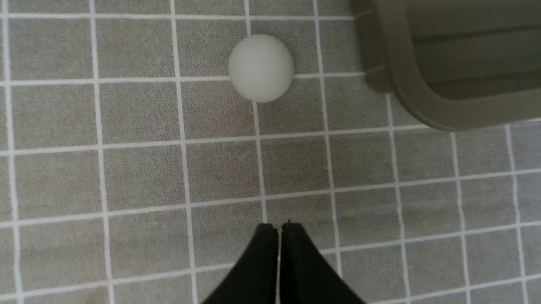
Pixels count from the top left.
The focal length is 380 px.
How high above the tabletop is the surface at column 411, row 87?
~0.089 m

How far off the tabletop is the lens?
~0.244 m

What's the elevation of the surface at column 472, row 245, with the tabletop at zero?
~0.000 m

